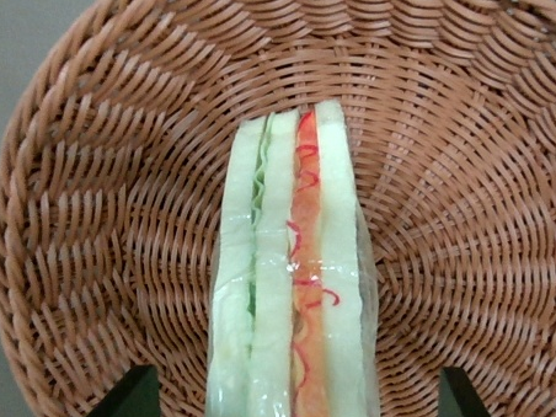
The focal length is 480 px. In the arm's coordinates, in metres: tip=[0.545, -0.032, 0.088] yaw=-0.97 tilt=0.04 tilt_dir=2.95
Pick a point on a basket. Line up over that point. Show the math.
Basket: at (518, 203)
Going straight down, the gripper lands at: (302, 374)
Offset right in the image ≈ 0.095 m
Offset up in the image ≈ 0.047 m
Image right, in the arm's axes = (cos(yaw), sin(yaw)) = (cos(-0.97), sin(-0.97)) = (0.565, -0.825)
Image up, in the arm's axes = (-sin(yaw), cos(yaw)) = (0.825, 0.565)
Move = offset right × image right + offset up × image up = 0.095 × (0.565, -0.825) + 0.047 × (0.825, 0.565) = (0.092, -0.052) m
Target = tip + move = (0.545, -0.032) + (0.092, -0.052) = (0.637, -0.084) m
Length of the move = √(0.092² + (-0.052)²) = 0.106 m
Lined up before the move (within 0.02 m)? 0.106 ≥ 0.02, so no
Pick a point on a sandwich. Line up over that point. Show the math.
Sandwich: at (292, 327)
Going straight down, the gripper lands at: (302, 374)
Offset right in the image ≈ -0.002 m
Offset up in the image ≈ 0.022 m
Image right, in the arm's axes = (cos(yaw), sin(yaw)) = (cos(-0.97), sin(-0.97)) = (0.565, -0.825)
Image up, in the arm's axes = (-sin(yaw), cos(yaw)) = (0.825, 0.565)
Move = offset right × image right + offset up × image up = -0.002 × (0.565, -0.825) + 0.022 × (0.825, 0.565) = (0.017, 0.014) m
Target = tip + move = (0.545, -0.032) + (0.017, 0.014) = (0.562, -0.018) m
Length of the move = √(0.017² + 0.014²) = 0.022 m
Lined up before the move (within 0.02 m)? 0.022 ≥ 0.02, so no
